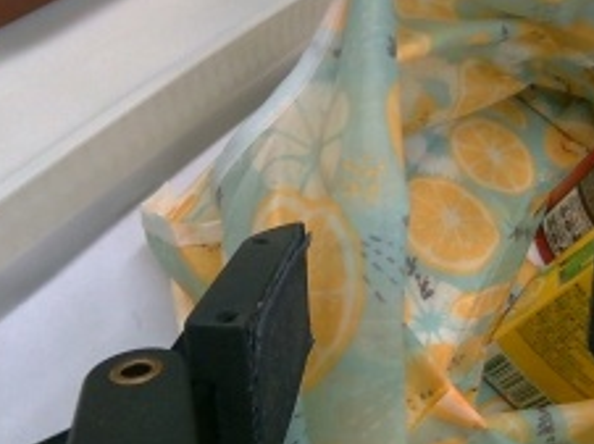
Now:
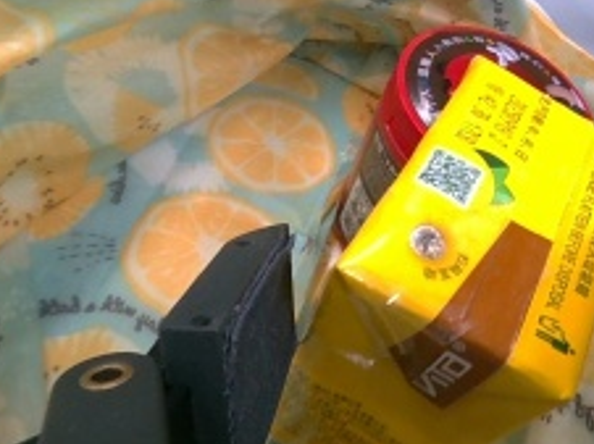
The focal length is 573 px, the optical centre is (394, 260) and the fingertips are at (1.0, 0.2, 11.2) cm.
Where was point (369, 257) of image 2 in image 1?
out of view
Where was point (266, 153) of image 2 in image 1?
[488, 161]
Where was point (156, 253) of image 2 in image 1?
[414, 211]
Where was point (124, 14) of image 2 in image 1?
[462, 41]
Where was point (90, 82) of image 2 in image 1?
[407, 81]
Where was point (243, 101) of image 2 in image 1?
[474, 118]
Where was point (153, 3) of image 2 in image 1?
[477, 37]
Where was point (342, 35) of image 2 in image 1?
[558, 85]
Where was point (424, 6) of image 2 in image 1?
out of view
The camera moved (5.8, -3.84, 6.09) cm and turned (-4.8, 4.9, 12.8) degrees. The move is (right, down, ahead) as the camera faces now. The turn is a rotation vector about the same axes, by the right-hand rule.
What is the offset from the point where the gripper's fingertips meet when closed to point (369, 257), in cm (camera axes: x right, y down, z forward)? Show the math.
In image 1: out of view, so can't triangulate
Depth ≈ 8.5 cm
Right of the camera = (x - centre x) × depth / focal length = (369 - 394) × 8.5 / 573 = -0.4 cm
Down from the camera = (y - centre y) × depth / focal length = (257 - 260) × 8.5 / 573 = 0.0 cm
From the fingertips = (right, down, depth) - fingertips = (-0.4, 0.0, 8.5) - (1.0, 0.2, 11.2) = (-1.4, -0.2, -2.7) cm
Would closing now pinch that exact spot? maybe
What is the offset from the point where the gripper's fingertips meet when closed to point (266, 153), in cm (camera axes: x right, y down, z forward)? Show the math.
In image 1: (488, 161)
Lens distortion: small
Corrected for the turn = (488, 161) rotated by (4.8, -4.9, -12.8) degrees = (410, 99)
Shift in x = 410 - 266 = 144 px
Pixels from centre = 410 - 394 = 16 px
Depth = (focal length × move right - pixels from centre × move ahead) / shift = (573 × 5.8 - 16 × 6.09) / 144 = (3323.4 - 97.44) / 144 = 3225.96 / 144 = 22.4 cm
Right of the camera = (x - centre x) × depth / focal length = (266 - 394) × 22.4 / 573 = -5.0 cm
Down from the camera = (y - centre y) × depth / focal length = (153 - 260) × 22.4 / 573 = -4.2 cm
From the fingertips = (right, down, depth) - fingertips = (-5.0, -4.2, 22.4) - (1.0, 0.2, 11.2) = (-6.0, -4.4, 11.2) cm
Would closing now pinch that exact spot? no
